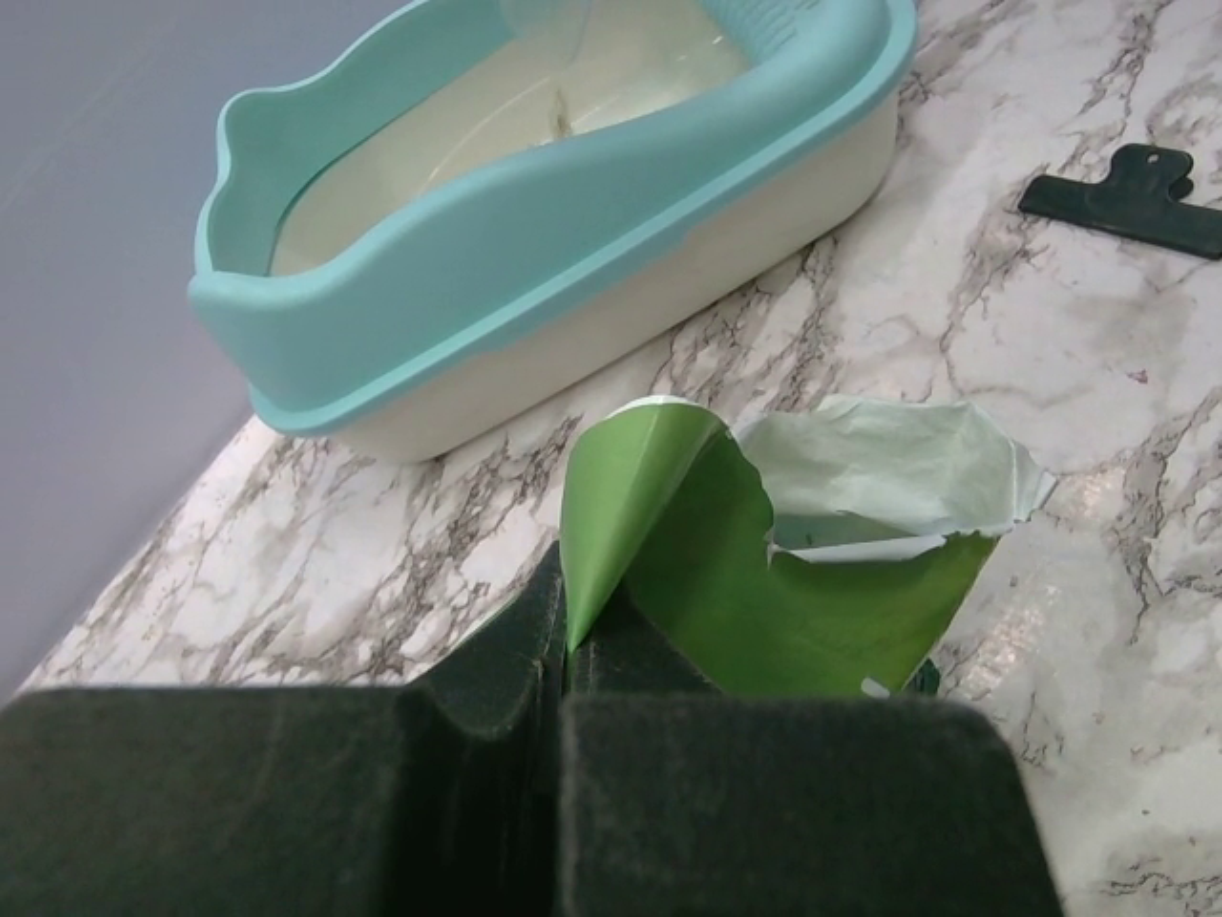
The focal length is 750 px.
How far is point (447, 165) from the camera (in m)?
0.65
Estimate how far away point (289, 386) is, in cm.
44.2
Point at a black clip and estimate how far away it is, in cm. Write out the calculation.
Location: (1135, 201)
Edges: (1119, 234), (1141, 145)
Span in pixels = √((1141 - 1119)² + (234 - 145)²) = 92 px
Real span ≈ 4.8 cm
Distance = focal length × real span / span in pixels = 750 × 4.8 / 92 = 39.1 cm
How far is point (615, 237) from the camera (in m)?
0.41
